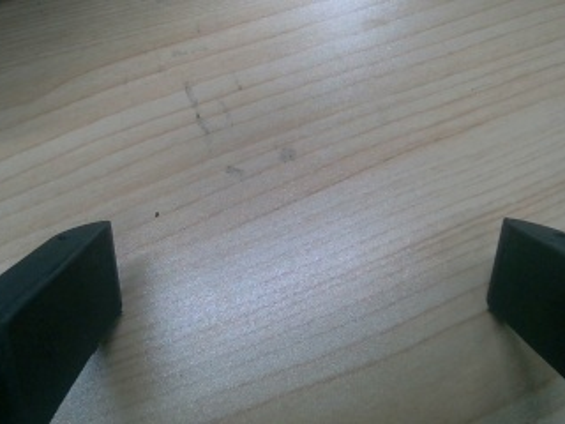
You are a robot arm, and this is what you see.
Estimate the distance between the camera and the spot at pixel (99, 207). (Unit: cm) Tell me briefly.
Roughly 11.3 cm from the viewpoint.
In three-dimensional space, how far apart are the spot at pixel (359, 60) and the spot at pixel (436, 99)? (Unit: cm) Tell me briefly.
It comes to 3.1 cm.
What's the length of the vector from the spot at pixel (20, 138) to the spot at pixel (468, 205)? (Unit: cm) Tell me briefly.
My estimate is 14.4 cm.
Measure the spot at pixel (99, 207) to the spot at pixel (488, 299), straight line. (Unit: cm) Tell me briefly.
About 11.3 cm, straight-line.
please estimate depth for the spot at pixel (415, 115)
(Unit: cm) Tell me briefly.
Maybe 13.0 cm.
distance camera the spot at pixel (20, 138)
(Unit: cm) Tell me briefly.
Around 12.2 cm.
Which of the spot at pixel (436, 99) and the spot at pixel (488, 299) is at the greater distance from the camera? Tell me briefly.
Probably the spot at pixel (436, 99).
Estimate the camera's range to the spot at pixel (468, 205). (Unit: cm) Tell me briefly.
Its depth is about 11.7 cm.
